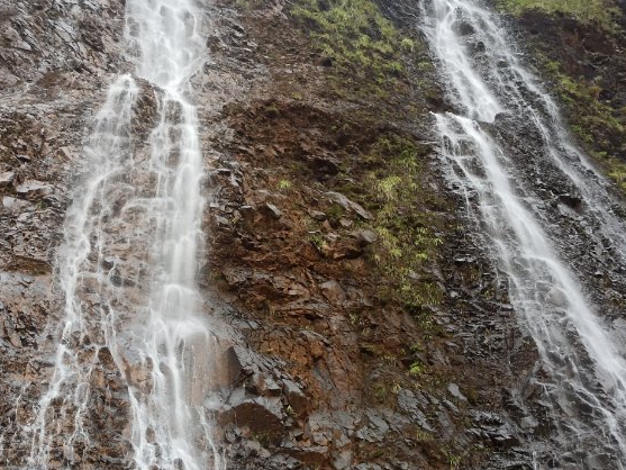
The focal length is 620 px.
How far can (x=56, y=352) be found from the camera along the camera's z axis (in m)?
8.66

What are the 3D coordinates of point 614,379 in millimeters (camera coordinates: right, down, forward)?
(4564, 2183, 9877)

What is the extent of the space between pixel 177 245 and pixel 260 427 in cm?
370

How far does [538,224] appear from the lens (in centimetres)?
1296

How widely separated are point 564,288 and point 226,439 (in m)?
6.67

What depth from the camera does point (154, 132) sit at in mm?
13127

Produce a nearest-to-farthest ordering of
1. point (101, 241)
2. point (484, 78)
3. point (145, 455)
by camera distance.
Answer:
point (145, 455)
point (101, 241)
point (484, 78)

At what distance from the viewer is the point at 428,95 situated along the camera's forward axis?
56.7ft

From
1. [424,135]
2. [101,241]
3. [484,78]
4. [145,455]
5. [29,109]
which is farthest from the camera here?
[484,78]

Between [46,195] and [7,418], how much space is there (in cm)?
448

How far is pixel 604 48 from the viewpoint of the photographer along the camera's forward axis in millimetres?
19472

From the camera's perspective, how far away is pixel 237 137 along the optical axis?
13214 mm

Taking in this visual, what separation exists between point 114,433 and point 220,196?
495cm

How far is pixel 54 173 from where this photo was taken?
37.2ft

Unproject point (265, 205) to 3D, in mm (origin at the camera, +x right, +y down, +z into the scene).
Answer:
(-888, -559, 11471)

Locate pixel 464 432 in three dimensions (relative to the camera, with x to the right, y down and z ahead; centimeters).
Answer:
(213, 278, 911)

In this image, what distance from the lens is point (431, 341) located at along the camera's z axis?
10303 millimetres

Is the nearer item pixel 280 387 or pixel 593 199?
pixel 280 387

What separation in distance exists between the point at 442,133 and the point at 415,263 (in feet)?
16.1

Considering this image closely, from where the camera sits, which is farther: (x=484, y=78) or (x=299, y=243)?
(x=484, y=78)

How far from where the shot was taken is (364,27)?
2008cm

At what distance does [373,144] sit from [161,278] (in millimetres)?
6042
